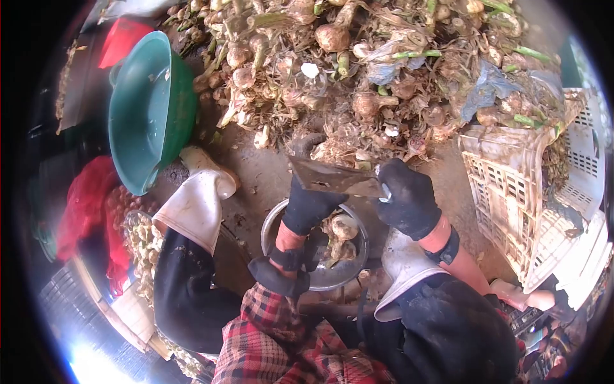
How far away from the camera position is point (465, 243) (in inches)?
19.81

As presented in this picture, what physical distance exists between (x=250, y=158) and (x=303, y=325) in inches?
17.30

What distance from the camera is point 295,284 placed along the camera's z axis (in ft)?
0.898

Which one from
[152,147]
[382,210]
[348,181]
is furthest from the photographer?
[152,147]

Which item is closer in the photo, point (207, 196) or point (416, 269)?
point (416, 269)

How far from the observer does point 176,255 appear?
0.967 feet

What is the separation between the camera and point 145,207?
0.606 metres

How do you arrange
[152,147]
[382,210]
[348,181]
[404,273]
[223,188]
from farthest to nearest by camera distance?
[152,147]
[223,188]
[404,273]
[382,210]
[348,181]

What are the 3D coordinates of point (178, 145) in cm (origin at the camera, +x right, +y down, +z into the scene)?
(-42.8, -16.0, 46.4)

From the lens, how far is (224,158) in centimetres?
53.1

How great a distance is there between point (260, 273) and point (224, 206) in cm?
40.8

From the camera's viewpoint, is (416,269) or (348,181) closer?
(348,181)

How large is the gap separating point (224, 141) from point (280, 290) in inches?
17.78

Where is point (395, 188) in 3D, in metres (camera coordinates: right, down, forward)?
(0.090, -0.012, 0.224)

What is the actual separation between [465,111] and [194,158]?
666mm

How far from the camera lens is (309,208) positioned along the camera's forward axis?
0.835 ft

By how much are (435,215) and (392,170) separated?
0.091 meters

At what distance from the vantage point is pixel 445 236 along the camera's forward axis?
0.235 meters

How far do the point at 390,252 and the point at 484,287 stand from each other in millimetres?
235

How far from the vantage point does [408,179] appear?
0.215 metres

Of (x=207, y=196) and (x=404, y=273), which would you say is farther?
(x=207, y=196)

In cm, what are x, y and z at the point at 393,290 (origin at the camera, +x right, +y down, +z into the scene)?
(11.7, 14.8, 27.4)

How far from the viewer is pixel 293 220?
0.872 feet
